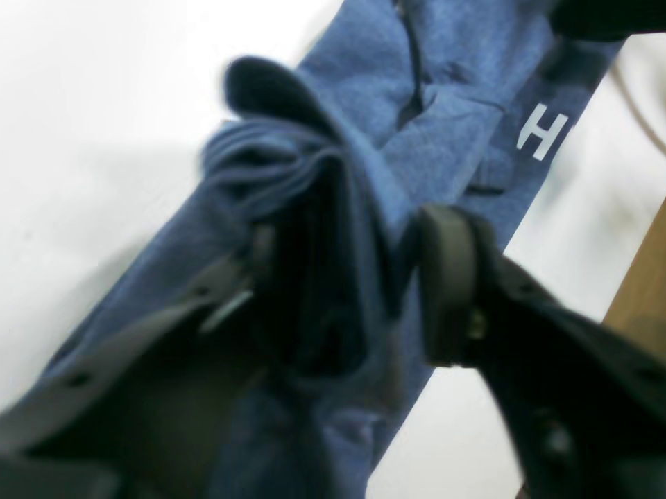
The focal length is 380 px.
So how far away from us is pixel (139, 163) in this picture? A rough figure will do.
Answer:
0.17 m
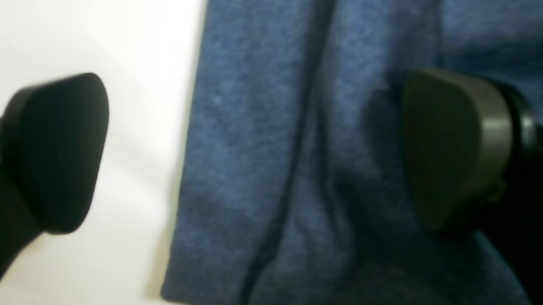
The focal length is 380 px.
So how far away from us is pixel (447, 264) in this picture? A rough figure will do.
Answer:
0.10 m
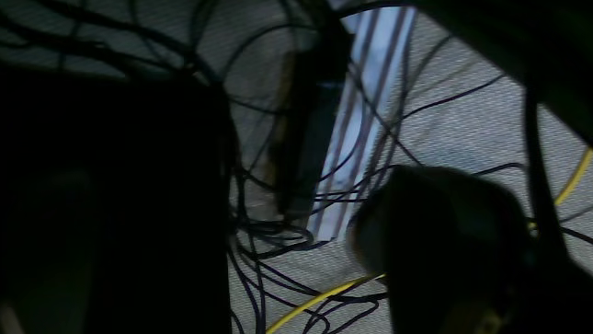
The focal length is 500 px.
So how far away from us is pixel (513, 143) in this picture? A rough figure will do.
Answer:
0.82 m
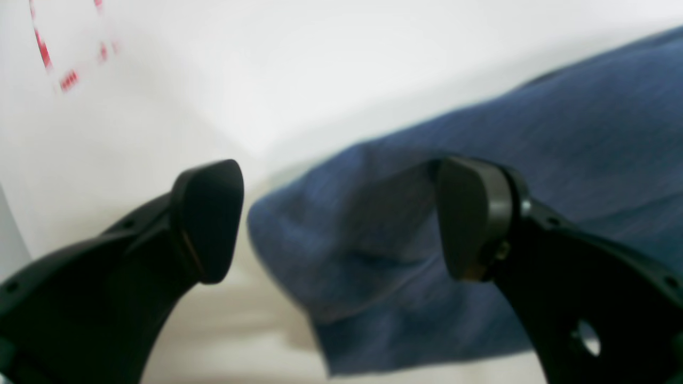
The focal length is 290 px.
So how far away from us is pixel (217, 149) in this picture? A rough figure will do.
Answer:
0.19 m
